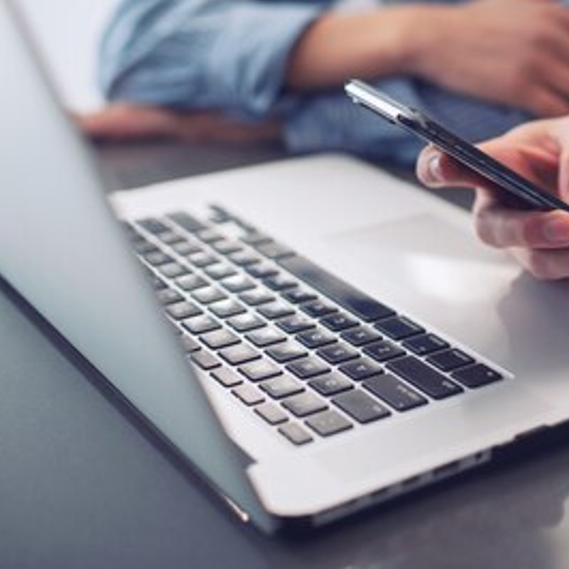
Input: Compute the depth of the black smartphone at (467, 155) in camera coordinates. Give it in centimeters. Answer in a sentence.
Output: It's about 84.5 cm away.
